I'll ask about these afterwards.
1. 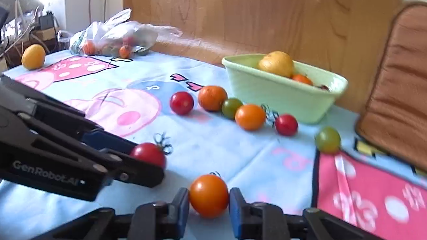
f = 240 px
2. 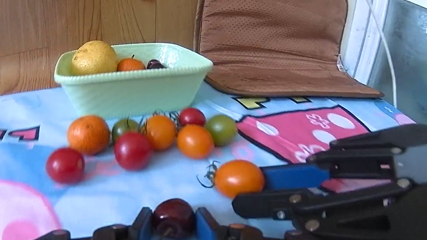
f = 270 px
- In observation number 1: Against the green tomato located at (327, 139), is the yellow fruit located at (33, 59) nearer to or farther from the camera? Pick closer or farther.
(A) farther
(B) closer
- (A) farther
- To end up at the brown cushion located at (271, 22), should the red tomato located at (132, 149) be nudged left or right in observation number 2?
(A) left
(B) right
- (B) right
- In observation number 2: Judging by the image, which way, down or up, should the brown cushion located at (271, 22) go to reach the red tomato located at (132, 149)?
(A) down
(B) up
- (A) down
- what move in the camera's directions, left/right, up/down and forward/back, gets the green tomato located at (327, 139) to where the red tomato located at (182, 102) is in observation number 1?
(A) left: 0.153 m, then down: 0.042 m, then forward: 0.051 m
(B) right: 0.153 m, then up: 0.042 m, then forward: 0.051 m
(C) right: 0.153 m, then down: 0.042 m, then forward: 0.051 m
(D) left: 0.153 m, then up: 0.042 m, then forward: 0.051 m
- (D) left: 0.153 m, then up: 0.042 m, then forward: 0.051 m
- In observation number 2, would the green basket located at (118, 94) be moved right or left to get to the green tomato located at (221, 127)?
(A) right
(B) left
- (A) right
